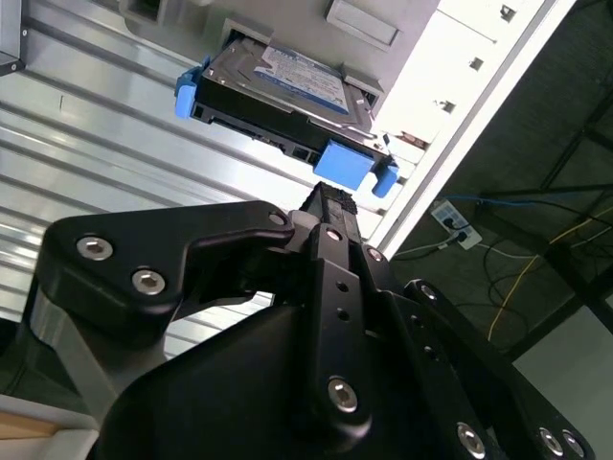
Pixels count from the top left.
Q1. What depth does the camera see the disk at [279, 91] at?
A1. 19.9 cm.

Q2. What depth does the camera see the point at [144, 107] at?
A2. 33.7 cm.

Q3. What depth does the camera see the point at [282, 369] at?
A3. 7.4 cm.

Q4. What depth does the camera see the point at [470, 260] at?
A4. 146.7 cm.

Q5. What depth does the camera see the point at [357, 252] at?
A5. 12.9 cm.

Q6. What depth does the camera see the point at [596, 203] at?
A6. 131.1 cm.

